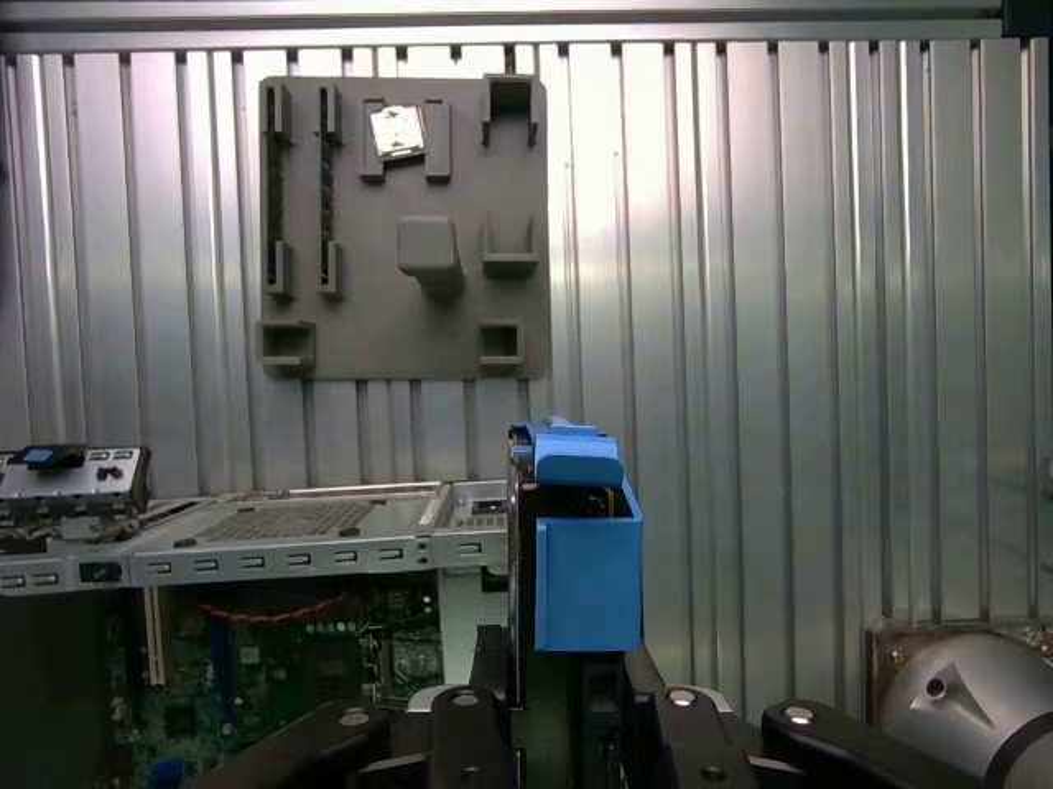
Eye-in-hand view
If the left arm grips the grey holder plate at pixel (x=403, y=263) across its width and the right arm grips the square silver processor at pixel (x=397, y=124) the same way, which arm's gripper is open narrower, left arm or right arm?
Answer: right arm
If you need the shorter item, which of the grey holder plate at pixel (x=403, y=263) or the square silver processor at pixel (x=397, y=124) should you not choose?
Answer: the grey holder plate
A person stands in front of the camera, facing it. Which of their hands, right or left, is farther from the motherboard at pixel (x=257, y=653)?
Answer: left
